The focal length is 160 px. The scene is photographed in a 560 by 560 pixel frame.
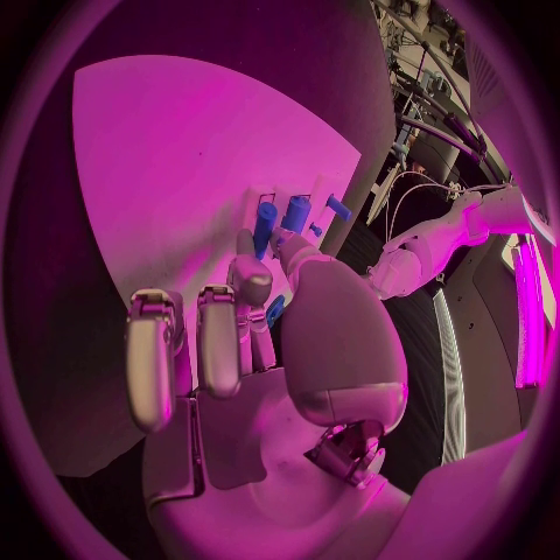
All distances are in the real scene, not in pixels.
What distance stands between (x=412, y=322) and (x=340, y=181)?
6.213ft

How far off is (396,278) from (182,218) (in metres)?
0.387

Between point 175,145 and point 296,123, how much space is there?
0.339 feet

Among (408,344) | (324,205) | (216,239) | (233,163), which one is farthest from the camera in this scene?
(408,344)

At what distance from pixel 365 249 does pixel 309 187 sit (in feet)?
6.466

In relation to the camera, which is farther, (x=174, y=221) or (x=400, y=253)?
(x=400, y=253)

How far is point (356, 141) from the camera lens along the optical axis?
0.720ft

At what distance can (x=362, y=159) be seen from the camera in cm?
28.7

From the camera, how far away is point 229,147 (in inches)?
3.45

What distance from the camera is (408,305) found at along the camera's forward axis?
152.6 centimetres

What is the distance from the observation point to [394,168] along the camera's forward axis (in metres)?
1.075

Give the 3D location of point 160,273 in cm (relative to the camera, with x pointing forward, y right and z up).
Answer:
(9.9, -8.6, 0.3)

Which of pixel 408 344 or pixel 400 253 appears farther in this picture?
pixel 408 344

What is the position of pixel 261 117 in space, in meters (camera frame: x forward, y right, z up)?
(0.090, -0.010, 0.092)

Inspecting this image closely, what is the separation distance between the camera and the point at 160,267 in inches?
3.79

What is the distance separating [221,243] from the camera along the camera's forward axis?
0.133 m

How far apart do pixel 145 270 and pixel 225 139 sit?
0.088m

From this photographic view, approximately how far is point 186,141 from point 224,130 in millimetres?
25

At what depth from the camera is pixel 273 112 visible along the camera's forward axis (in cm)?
9.3

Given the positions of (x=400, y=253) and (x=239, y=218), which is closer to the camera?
(x=239, y=218)

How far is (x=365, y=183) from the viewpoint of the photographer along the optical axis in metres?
0.431

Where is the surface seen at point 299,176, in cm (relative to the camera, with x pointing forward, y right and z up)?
(16.1, 2.5, 9.1)

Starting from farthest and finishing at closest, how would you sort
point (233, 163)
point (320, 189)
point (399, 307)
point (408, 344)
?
point (399, 307), point (408, 344), point (320, 189), point (233, 163)
